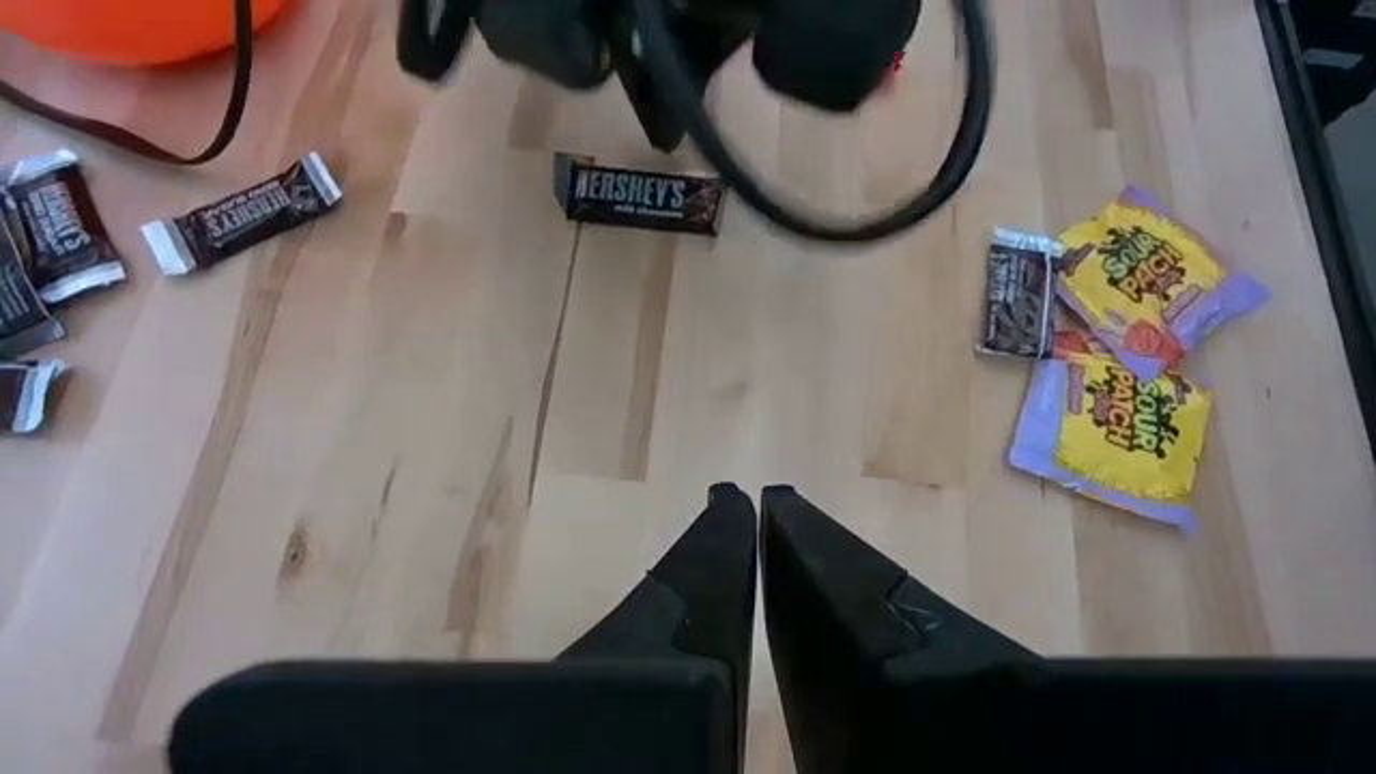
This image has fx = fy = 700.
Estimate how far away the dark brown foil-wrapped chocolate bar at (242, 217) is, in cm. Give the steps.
True span ≈ 8.0 cm
Edge pixels: (154, 255), (332, 179)
Apparent span = √((332 - 154)² + (255 - 179)²) = 194 px
Depth = focal length · true span / apparent span = 700 · 8.0 / 194 = 28.9 cm
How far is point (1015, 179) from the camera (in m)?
0.348
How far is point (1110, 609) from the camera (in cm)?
27.4
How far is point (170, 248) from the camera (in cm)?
29.7
